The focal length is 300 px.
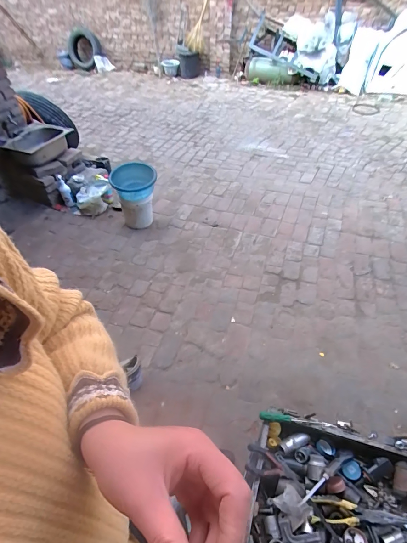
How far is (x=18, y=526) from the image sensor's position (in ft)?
0.583

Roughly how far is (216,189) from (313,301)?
1429 mm

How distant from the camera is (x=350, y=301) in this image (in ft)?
6.215

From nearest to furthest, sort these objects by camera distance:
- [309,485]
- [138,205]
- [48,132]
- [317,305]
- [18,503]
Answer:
[18,503], [309,485], [317,305], [138,205], [48,132]

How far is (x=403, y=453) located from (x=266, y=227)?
2.012 meters

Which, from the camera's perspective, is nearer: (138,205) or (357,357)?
(357,357)

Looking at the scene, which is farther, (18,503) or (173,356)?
(173,356)

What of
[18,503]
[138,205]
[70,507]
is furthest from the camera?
[138,205]

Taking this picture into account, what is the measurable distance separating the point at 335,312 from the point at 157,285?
1.120m

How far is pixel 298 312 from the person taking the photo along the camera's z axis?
1.831 metres

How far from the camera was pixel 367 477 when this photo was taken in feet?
1.938

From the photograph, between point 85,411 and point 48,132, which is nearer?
point 85,411

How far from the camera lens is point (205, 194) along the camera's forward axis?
8.770 ft

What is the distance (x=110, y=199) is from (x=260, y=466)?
2191 mm

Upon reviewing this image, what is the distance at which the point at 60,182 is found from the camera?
2321 millimetres

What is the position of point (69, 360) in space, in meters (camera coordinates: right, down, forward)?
(-0.126, 0.084, 0.276)

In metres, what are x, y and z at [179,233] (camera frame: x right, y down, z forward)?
(-0.183, -0.287, 2.366)

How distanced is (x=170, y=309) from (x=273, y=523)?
135.1 cm

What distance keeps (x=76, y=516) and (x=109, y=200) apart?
2.376 m

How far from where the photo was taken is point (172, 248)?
7.253 ft

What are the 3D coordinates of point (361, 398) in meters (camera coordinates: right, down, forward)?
(0.766, 0.620, 1.411)

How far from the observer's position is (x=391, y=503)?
0.562 m

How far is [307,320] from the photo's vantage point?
1774 millimetres
